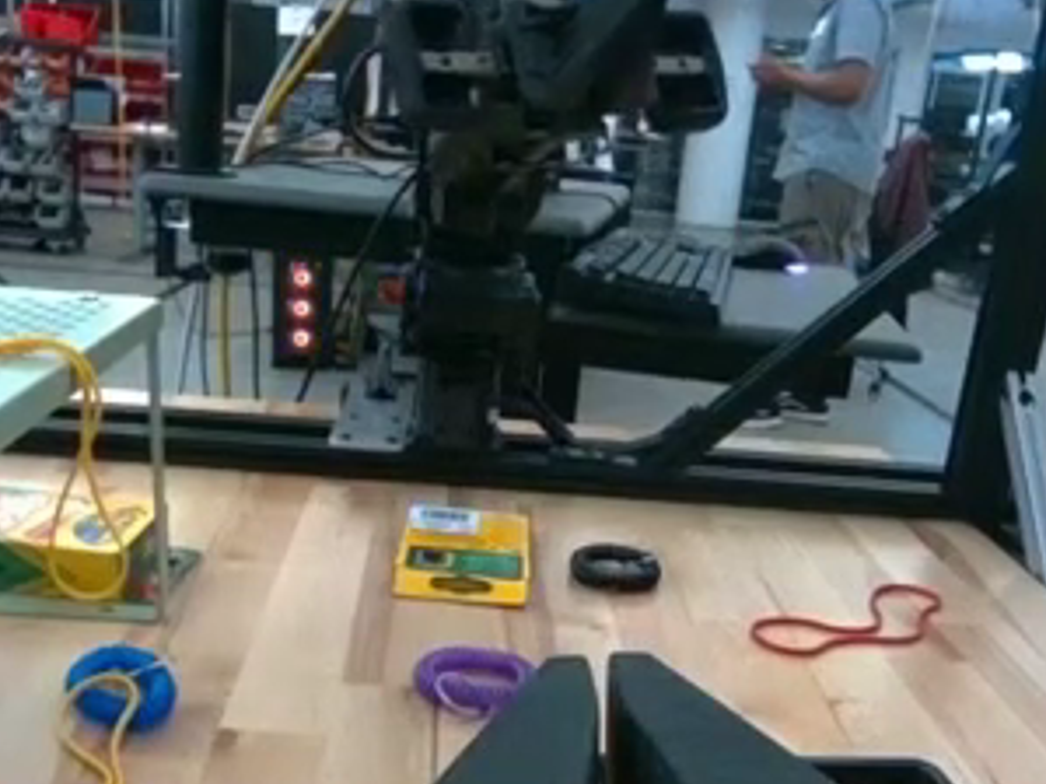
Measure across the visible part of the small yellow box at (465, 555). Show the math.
True size ≈ 7.3 cm
Opposite edges: (401, 548), (530, 562)
Size in pixels = √((530 - 401)² + (562 - 548)²) = 130 px
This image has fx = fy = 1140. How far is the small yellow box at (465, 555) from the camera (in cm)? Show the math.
Depth = focal length · true size / size in pixels = 1140 · 7.3 / 130 = 64.0 cm
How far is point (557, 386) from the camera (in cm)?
115.8
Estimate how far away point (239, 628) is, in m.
0.55
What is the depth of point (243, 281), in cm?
132.4
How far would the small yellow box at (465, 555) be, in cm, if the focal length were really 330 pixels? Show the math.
Depth = focal length · true size / size in pixels = 330 · 7.3 / 130 = 18.5 cm
